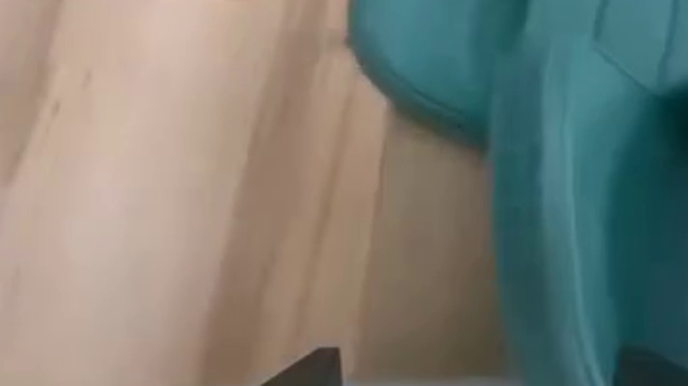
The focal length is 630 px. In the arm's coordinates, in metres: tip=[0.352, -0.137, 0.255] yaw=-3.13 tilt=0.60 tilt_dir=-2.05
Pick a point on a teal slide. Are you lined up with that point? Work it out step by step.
Teal slide: pixel (685, 199)
Going straight down, the gripper lands at: (305, 363)
Gap right in the image ≈ 0.067 m
Gap up in the image ≈ 0.042 m
Image right, in the arm's axes = (cos(yaw), sin(yaw)) = (cos(-3.13), sin(-3.13)) = (-1.000, -0.012)
Image up, in the arm's axes = (-sin(yaw), cos(yaw)) = (0.012, -1.000)
Move = gap right * image right + gap up * image up = 0.067 * (-1.000, -0.012) + 0.042 * (0.012, -1.000) = (-0.066, -0.043) m
Target = tip + move = (0.352, -0.137) + (-0.066, -0.043) = (0.286, -0.180) m
Length of the move = sqrt((-0.066)^2 + (-0.043)^2) = 0.079 m
Lined up (within 0.02 m)? 0.079 >= 0.02, so no
